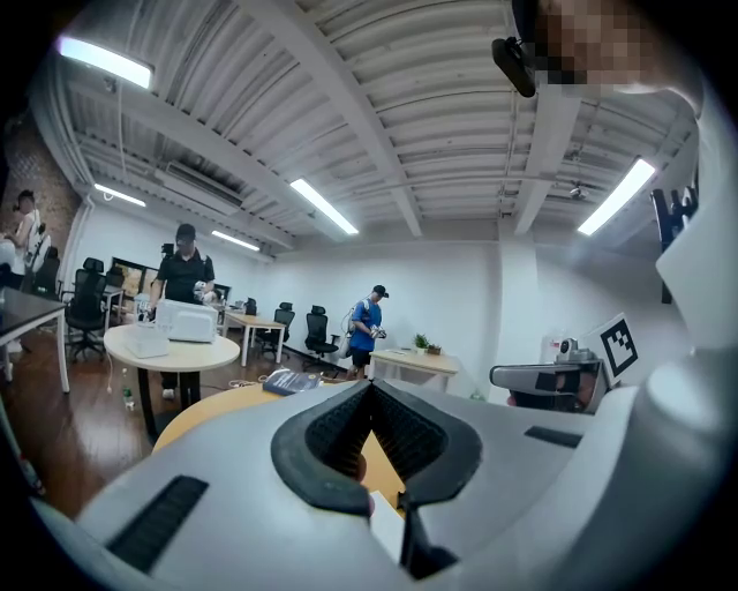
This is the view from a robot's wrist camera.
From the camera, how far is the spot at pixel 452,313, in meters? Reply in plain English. From where the picture was taken, the spot at pixel 452,313 is about 2.595m away.
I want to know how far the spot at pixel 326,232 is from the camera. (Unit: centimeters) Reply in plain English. From the viewpoint of this photo, the spot at pixel 326,232 is 334.8cm away.
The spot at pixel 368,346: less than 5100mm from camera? yep
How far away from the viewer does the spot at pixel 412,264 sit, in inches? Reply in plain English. Relative to the camera, the spot at pixel 412,264 sits at a depth of 118.4in.
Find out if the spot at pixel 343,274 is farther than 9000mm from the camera nope
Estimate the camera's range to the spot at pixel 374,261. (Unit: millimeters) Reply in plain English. From the lens, the spot at pixel 374,261 is about 3357mm away.
